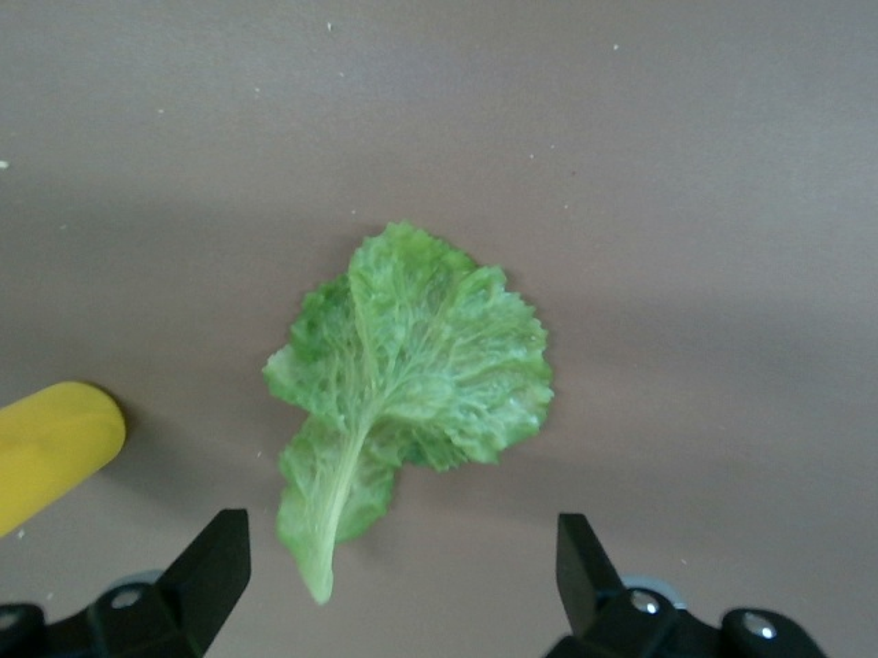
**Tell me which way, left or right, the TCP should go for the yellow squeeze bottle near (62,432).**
It's left for the yellow squeeze bottle near (62,432).

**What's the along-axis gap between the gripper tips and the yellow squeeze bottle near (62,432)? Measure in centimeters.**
About 7.4 centimeters.

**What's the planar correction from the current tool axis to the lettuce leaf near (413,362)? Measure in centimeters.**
The gripper should go 0.1 centimeters to the left and 3.9 centimeters up.

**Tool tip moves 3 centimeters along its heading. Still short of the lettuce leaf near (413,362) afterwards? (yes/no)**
Yes.

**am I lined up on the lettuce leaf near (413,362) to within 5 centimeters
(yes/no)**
Yes.

